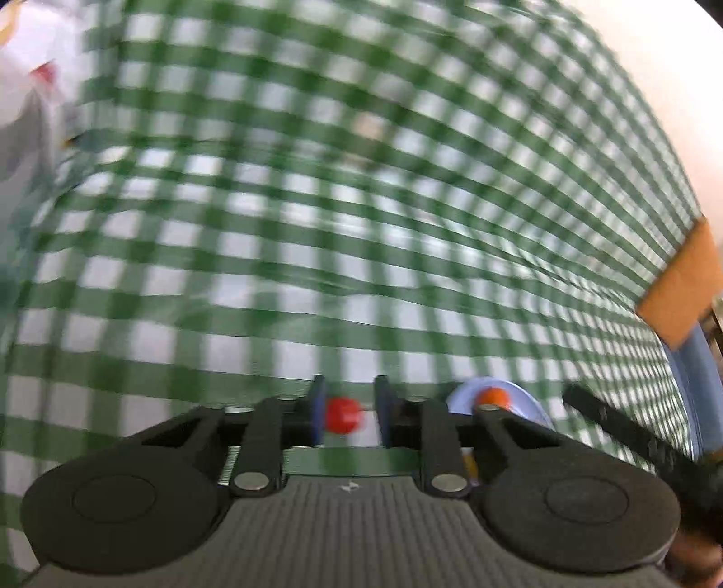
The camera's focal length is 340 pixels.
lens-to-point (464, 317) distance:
39.1 cm
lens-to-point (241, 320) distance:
26.8 cm
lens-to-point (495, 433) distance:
7.8 cm
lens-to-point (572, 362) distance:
45.1 cm
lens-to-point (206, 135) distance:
33.8 cm
